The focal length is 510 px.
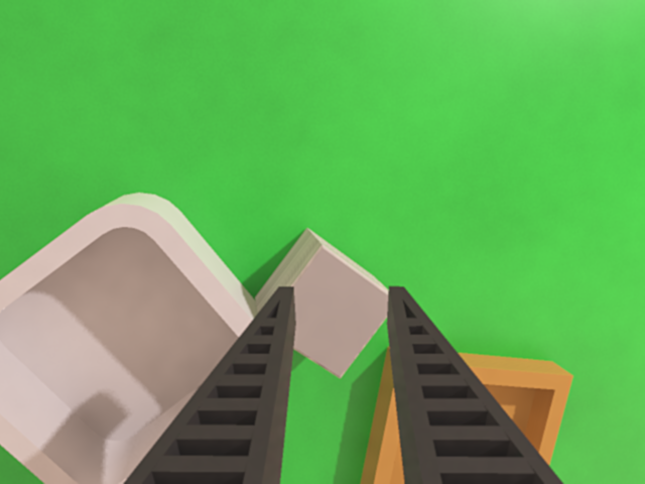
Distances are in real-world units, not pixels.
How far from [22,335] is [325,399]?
12.4cm

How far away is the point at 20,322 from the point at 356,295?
4.99 inches

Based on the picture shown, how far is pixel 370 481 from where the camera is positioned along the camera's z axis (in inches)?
8.91

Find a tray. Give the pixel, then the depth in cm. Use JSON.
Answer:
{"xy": [94, 342], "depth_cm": 20.1}

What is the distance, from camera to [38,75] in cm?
18.2

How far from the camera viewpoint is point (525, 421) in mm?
245

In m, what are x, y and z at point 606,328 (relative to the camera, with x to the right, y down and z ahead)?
(0.138, 0.042, 0.247)

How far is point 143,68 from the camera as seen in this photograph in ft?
0.615

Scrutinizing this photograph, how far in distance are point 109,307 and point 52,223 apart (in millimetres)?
37

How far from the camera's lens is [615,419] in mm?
259

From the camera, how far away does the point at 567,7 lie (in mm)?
212

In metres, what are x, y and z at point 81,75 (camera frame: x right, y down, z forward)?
(-0.086, -0.060, 0.184)

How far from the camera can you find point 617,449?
26.2 centimetres

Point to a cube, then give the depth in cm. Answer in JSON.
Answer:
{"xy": [329, 301], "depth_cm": 18.0}

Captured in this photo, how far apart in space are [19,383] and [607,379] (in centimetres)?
26.1

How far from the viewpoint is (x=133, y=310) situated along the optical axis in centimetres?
20.1
